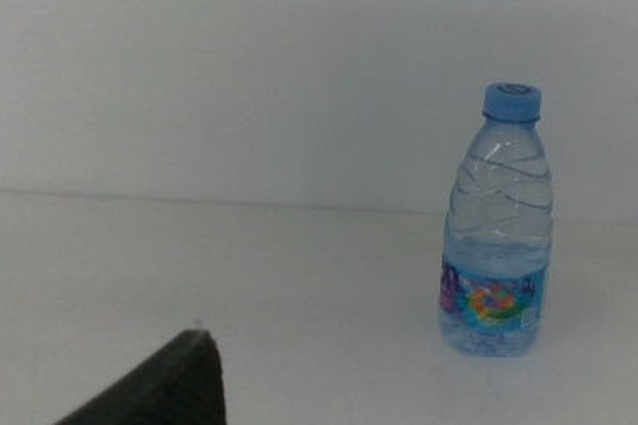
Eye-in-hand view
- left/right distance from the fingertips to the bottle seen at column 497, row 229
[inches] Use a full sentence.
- The left-right offset of the bottle seen at column 497, row 229 with respect to the end effector is 1.6 in to the right.
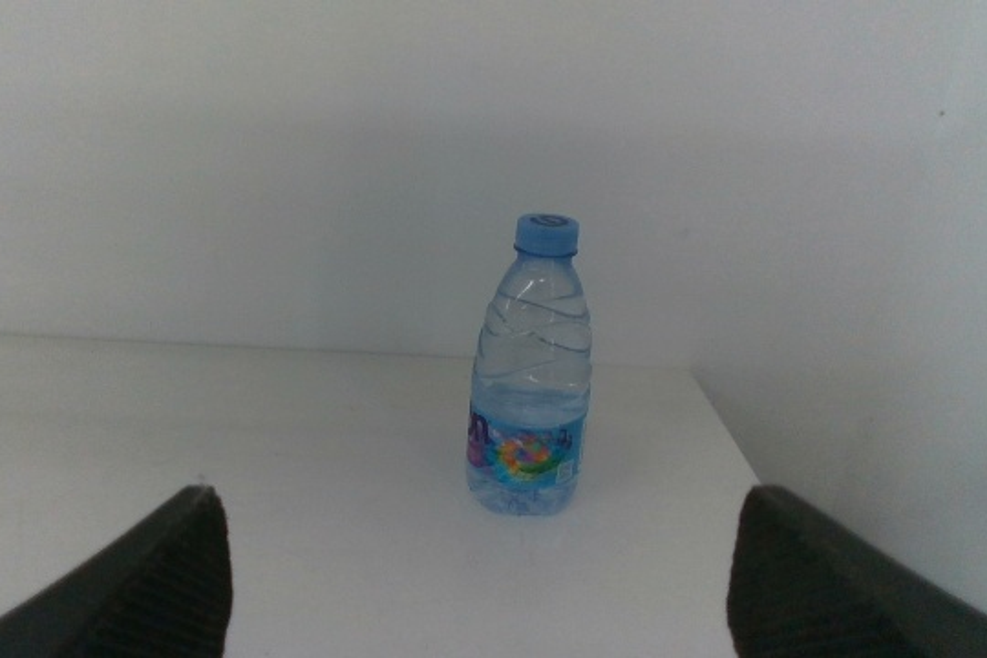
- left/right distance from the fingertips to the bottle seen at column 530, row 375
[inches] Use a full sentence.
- The left-right offset of the bottle seen at column 530, row 375 with respect to the end effector is 1.6 in to the right.
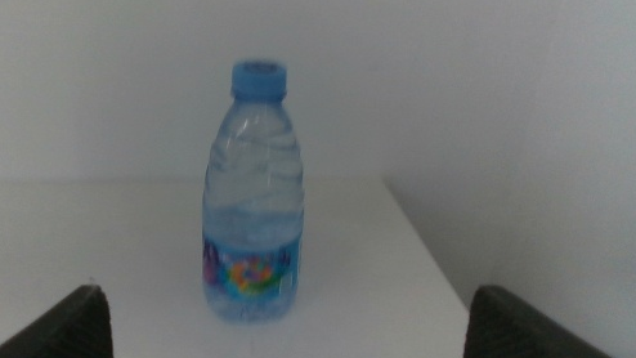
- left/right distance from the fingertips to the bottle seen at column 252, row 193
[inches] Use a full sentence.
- The left-right offset of the bottle seen at column 252, row 193 with respect to the end effector is 0.4 in to the left.
